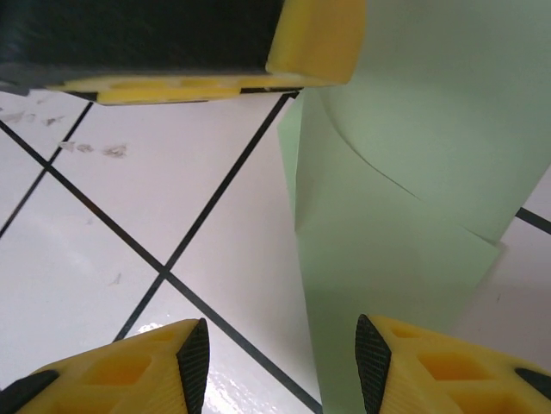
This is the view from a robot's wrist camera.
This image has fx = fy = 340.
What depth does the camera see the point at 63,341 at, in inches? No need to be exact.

Approx. 6 inches

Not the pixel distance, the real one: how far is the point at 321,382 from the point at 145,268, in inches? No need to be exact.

Approx. 4 inches

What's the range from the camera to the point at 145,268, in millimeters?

Approx. 158 millimeters

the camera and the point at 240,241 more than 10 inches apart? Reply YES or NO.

NO

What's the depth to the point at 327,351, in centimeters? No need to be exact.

Approx. 13 centimeters

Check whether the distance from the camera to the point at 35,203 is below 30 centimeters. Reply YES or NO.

YES

